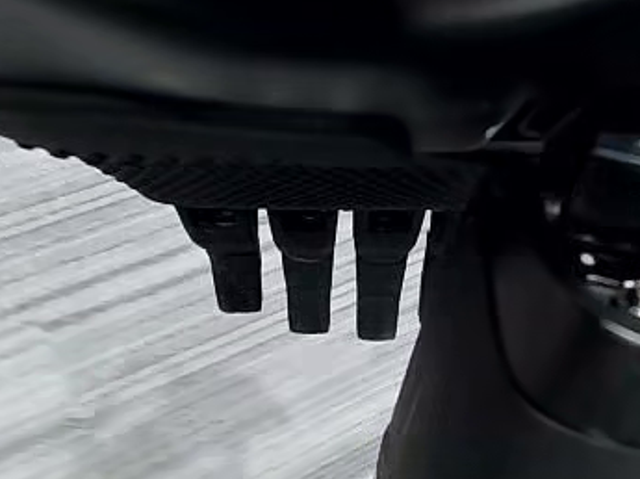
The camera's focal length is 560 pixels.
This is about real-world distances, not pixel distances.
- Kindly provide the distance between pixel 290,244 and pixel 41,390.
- Somewhere around 466 millimetres.
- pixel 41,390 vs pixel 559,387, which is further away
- That's pixel 41,390.
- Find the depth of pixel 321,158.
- Somewhere near 65 millimetres.
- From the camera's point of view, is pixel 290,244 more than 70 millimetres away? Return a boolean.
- True
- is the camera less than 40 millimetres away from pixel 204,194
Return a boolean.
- False
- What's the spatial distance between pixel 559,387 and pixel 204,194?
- I'd say 57 millimetres.
